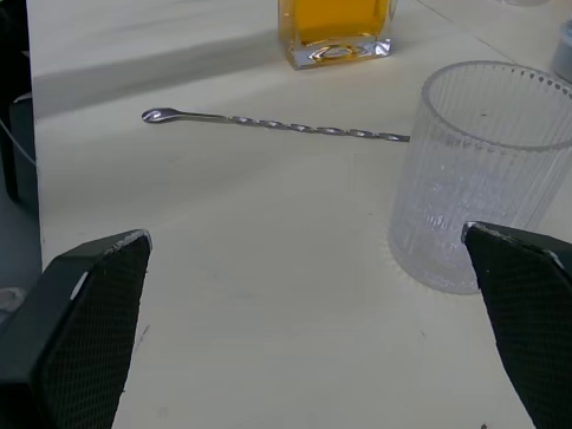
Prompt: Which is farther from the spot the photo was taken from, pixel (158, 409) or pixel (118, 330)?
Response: Pixel (158, 409)

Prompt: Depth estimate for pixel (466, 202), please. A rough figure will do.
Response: Around 8 inches

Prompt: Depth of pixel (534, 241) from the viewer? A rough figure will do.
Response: Around 3 inches

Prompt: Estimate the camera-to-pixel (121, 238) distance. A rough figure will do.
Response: Around 4 inches

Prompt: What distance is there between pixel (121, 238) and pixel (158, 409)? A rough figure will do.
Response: Around 5 inches

